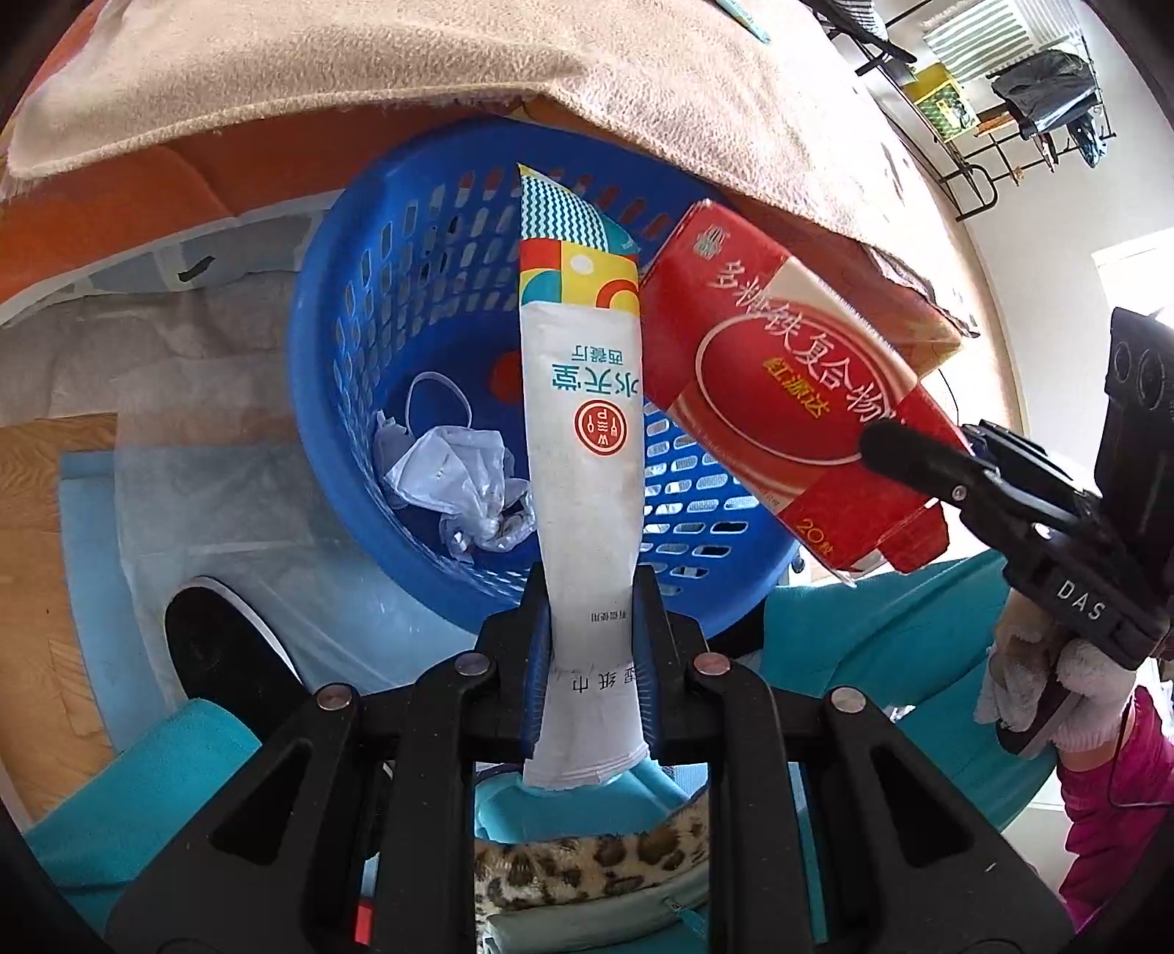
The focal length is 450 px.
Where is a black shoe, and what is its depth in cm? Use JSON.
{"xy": [221, 646], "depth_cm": 23.8}
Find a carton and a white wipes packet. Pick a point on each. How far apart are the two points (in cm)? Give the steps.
Carton: at (778, 375), depth ≈ 14.6 cm
White wipes packet: at (584, 412), depth ≈ 11.3 cm
Difference across the image ≈ 6.9 cm
Depth difference = 14.6 − 11.3 = 3.3 cm
Total distance = √(difference across the image² + depth difference²) = √(6.9² + 3.3²) = 7.6 cm
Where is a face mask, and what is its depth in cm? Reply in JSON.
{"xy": [456, 470], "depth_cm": 32.6}
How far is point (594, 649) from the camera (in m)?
0.10
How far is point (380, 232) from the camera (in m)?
0.16
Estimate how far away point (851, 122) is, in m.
0.23
